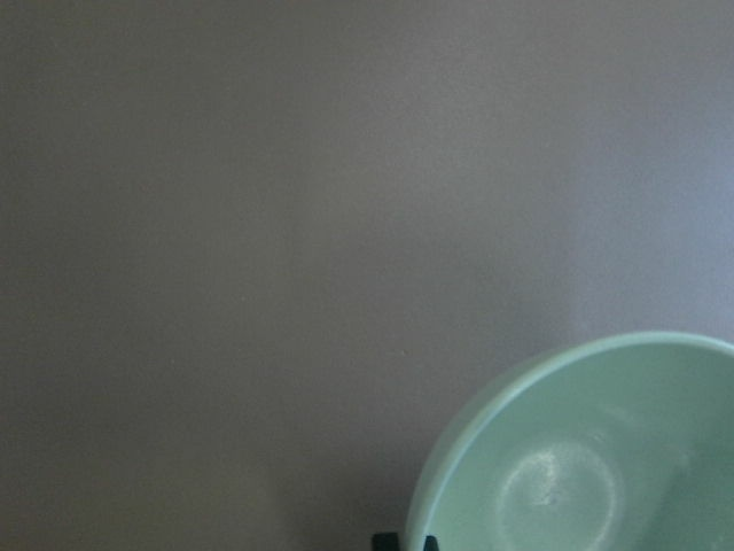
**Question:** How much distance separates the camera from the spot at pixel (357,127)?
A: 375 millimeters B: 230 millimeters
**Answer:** B

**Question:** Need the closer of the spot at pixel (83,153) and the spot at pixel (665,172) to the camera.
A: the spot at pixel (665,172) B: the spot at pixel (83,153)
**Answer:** B

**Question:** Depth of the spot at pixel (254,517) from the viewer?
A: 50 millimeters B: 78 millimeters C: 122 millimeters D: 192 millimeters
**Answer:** D

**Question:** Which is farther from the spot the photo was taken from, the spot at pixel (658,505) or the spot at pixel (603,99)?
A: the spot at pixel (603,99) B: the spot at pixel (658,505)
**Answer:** A

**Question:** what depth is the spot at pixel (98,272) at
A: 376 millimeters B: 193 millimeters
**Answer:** B

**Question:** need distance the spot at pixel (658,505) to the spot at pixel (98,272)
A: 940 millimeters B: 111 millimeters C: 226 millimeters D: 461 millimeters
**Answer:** C

